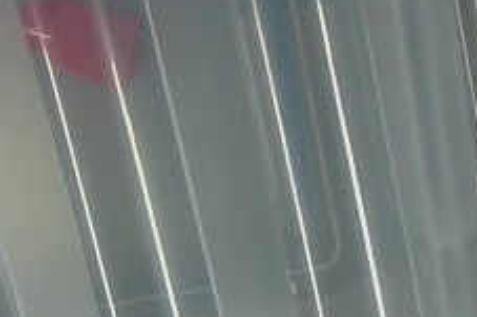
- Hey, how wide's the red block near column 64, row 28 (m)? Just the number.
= 0.021
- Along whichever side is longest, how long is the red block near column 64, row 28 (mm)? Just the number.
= 33
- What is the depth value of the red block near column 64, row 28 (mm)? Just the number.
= 288
